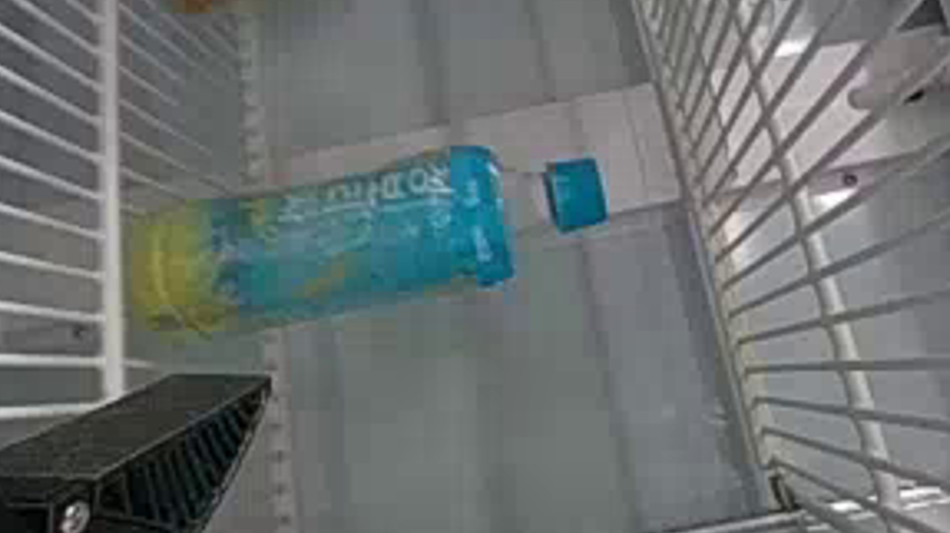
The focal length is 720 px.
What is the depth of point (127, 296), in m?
0.299
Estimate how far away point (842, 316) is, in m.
0.261
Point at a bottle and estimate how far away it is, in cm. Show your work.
Position in the image: (332, 246)
Opposite edges: (131, 279), (604, 192)
Size in the image = sqrt((604 - 131)^2 + (279 - 192)^2) = 481 px
Actual size ≈ 20.1 cm
Distance = focal length * actual size / size in the image = 720 * 20.1 / 481 = 30.1 cm
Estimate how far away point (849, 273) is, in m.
0.460
